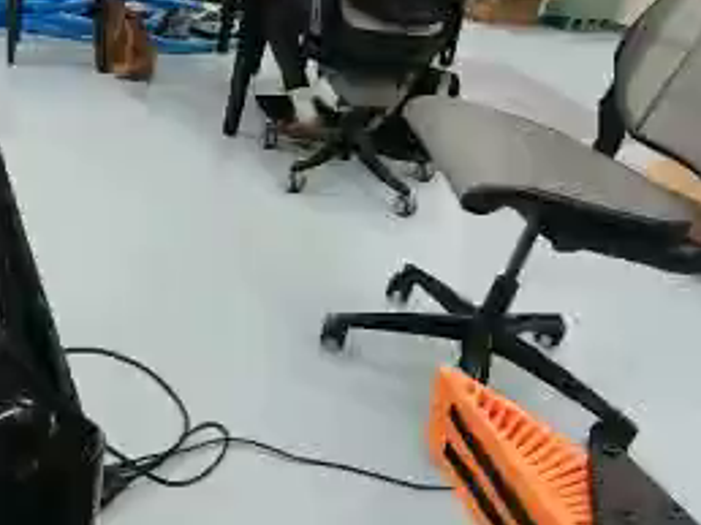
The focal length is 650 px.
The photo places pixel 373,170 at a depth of 241 cm.
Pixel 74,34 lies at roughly 323 cm from the camera.
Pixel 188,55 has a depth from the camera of 348 cm.
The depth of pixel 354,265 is 194 cm.
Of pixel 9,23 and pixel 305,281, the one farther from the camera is pixel 9,23.
